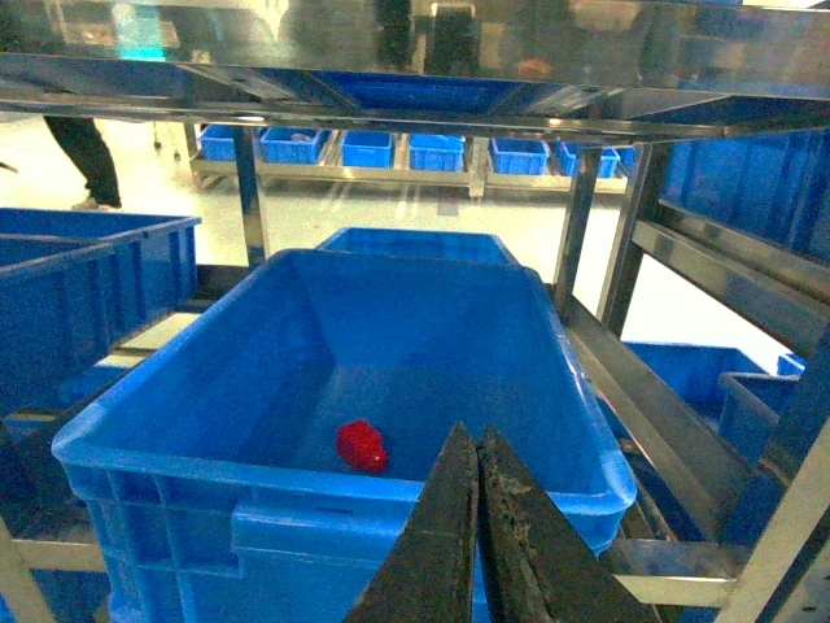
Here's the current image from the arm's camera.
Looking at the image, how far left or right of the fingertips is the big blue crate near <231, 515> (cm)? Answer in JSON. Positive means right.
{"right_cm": -10.9}
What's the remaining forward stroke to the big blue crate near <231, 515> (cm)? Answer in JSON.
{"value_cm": 10.7}
